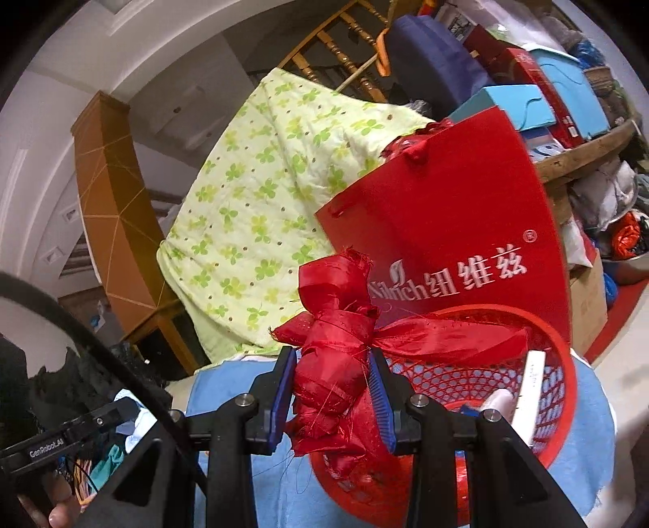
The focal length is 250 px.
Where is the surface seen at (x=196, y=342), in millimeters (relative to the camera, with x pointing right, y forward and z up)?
(-724, 1215, -310)

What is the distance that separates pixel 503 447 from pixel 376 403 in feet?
0.182

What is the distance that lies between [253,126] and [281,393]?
4.606ft

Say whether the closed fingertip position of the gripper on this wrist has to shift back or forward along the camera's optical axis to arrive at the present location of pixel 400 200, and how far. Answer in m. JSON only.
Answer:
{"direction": "forward", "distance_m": 0.118}

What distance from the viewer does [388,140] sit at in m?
0.562

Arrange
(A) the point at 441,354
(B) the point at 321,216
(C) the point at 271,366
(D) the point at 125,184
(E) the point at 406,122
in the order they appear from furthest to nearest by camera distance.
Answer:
(D) the point at 125,184
(C) the point at 271,366
(E) the point at 406,122
(B) the point at 321,216
(A) the point at 441,354

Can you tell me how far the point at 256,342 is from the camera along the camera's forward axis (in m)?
1.025

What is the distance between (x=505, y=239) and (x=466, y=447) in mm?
221

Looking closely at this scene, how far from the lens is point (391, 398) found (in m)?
0.078

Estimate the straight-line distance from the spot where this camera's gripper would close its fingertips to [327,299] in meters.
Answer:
0.030

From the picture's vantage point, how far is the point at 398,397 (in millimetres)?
78

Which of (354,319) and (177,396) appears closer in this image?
(354,319)

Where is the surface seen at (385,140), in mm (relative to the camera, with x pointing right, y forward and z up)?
(151, 565, 384)

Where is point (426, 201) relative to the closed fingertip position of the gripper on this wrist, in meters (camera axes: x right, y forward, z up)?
(0.100, 0.103, 0.124)

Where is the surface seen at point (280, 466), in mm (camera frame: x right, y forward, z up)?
(-78, 326, -294)

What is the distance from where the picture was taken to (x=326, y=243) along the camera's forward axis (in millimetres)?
1067

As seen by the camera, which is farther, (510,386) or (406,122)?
(406,122)

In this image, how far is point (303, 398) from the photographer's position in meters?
0.103

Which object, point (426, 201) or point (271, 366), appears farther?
point (271, 366)

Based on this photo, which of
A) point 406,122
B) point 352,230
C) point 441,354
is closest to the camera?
point 441,354

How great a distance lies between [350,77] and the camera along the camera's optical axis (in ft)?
3.388

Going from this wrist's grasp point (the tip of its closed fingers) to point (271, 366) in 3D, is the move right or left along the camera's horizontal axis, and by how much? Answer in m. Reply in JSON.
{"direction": "left", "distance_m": 0.203}

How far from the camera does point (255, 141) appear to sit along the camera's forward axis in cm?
109.9

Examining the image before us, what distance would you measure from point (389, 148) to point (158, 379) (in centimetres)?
127.4

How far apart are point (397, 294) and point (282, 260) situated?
34.26 inches

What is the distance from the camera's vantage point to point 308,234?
1112mm

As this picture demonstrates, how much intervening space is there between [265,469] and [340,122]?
962 mm
